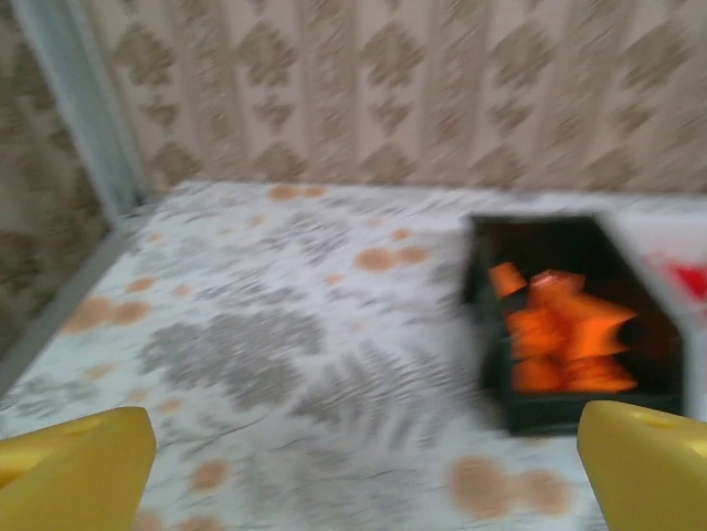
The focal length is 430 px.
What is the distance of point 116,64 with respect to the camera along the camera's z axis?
501 mm

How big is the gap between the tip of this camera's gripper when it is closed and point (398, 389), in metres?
0.247

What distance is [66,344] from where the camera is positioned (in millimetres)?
369

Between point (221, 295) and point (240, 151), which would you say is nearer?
point (221, 295)

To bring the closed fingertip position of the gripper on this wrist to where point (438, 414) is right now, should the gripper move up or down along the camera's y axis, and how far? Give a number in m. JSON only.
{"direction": "down", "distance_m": 0.074}

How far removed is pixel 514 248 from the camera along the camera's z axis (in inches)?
15.03

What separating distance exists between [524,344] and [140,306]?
34.2 centimetres

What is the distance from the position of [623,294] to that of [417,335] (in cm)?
16.3

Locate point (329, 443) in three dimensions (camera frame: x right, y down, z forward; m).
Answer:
(-0.019, 0.123, 0.298)

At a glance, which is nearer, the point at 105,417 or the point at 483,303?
the point at 105,417

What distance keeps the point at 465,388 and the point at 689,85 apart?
43.6cm

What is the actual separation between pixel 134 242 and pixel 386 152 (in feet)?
1.045

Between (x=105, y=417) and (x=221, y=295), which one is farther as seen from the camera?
(x=221, y=295)

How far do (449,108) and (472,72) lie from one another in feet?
0.152

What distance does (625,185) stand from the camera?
552 millimetres

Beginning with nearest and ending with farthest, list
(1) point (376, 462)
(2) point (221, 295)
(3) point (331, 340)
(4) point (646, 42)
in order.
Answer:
(1) point (376, 462), (3) point (331, 340), (2) point (221, 295), (4) point (646, 42)

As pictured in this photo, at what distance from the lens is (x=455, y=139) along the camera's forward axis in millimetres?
530

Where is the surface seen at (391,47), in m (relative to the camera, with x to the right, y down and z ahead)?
(0.038, -0.241, 0.471)

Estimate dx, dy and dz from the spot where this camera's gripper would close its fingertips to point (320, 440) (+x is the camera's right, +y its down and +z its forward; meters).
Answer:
(-0.027, 0.087, 0.206)

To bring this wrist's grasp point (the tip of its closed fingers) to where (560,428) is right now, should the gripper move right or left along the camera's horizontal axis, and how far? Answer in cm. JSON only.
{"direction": "right", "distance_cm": 12.6}

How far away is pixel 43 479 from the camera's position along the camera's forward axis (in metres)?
0.064

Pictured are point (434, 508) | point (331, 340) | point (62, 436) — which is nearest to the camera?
point (62, 436)

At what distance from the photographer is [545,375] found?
31.3cm

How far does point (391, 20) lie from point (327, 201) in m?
0.214

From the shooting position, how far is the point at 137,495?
0.089m

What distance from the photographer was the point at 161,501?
26.9 cm

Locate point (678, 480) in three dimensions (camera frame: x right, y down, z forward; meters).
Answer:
(0.050, 0.033, 0.066)
